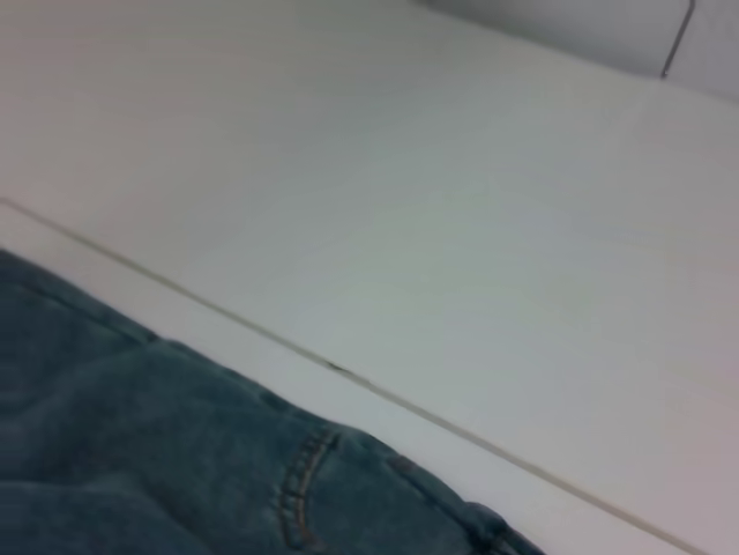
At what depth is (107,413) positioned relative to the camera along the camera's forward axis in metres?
0.326

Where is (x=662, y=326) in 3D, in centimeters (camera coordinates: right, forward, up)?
(18.2, 44.8, -3.0)

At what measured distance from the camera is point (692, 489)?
13.83 inches

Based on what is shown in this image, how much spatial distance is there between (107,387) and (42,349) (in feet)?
0.136

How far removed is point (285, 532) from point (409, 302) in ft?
0.591

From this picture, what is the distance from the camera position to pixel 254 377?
0.366 meters

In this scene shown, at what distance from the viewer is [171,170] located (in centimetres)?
50.4

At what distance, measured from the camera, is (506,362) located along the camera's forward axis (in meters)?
0.402

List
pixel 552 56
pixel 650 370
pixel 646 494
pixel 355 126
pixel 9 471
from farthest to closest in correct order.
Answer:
pixel 552 56
pixel 355 126
pixel 650 370
pixel 646 494
pixel 9 471

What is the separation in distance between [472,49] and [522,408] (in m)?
0.507

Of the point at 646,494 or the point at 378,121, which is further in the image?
the point at 378,121

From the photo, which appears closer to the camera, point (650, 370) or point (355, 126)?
point (650, 370)

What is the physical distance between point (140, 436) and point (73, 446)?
28 mm

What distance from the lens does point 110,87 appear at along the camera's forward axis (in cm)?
58.3

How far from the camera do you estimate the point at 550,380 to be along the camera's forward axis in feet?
1.298

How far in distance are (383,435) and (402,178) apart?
24.9cm

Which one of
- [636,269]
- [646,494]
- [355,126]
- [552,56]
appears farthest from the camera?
[552,56]

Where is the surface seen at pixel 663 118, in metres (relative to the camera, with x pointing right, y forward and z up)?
(0.284, 0.701, 0.159)

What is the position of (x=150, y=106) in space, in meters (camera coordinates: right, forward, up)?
(-0.183, 0.569, 0.139)

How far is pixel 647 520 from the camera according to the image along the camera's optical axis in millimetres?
333

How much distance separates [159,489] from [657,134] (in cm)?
56.3

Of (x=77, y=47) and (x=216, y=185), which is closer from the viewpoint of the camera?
(x=216, y=185)

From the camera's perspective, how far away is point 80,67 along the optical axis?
0.603 metres
